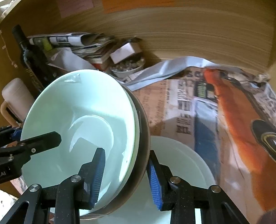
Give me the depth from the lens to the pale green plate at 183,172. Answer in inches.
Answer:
6.5
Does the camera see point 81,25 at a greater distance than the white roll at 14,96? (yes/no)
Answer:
Yes.
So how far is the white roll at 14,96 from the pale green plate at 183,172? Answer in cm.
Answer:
44.2
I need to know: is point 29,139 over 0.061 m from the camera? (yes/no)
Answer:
Yes.
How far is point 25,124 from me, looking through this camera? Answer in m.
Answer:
0.130
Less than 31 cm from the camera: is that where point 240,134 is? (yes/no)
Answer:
Yes.
